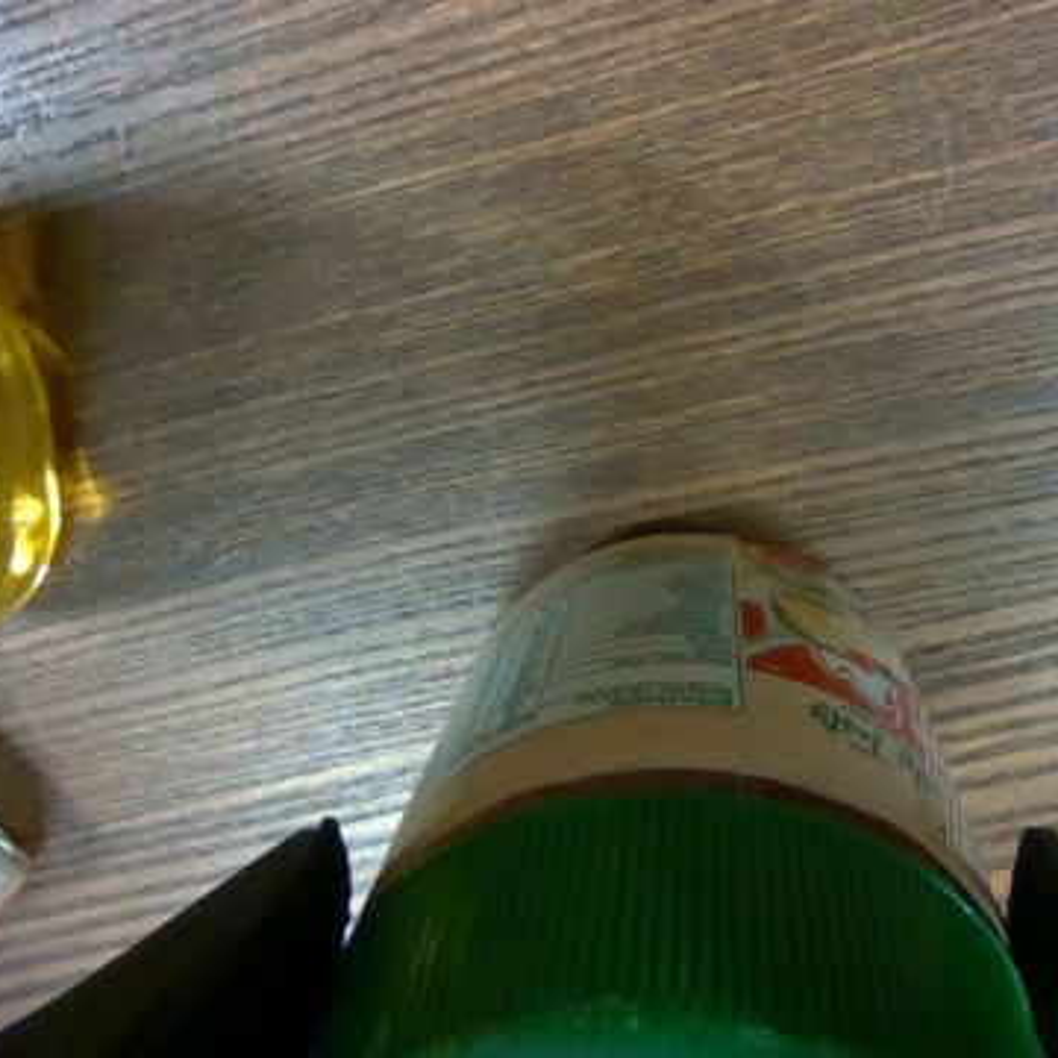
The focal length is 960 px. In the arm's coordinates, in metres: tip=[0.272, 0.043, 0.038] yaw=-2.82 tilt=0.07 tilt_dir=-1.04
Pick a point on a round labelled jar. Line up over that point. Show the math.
Round labelled jar: at (680, 883)
Where the gripper would land: (682, 635)
Gap right in the picture: about 0.001 m
Gap up in the picture: about 0.019 m (as if seen from straight overhead; perspective puts the point's pixel below the landing spot)
Picture right, in the arm's axes = (cos(yaw), sin(yaw)) = (cos(-2.82), sin(-2.82)) = (-0.949, -0.316)
Picture up, in the arm's axes = (-sin(yaw), cos(yaw)) = (0.316, -0.949)
Move = gap right * picture right + gap up * picture up = 0.001 * (-0.949, -0.316) + 0.019 * (0.316, -0.949) = (0.005, -0.018) m
Target = tip + move = (0.272, 0.043) + (0.005, -0.018) = (0.277, 0.025) m
Length of the move = sqrt(0.005^2 + (-0.018)^2) = 0.019 m
Lined up before moving (within 0.02 m)? 0.019 < 0.02, so yes
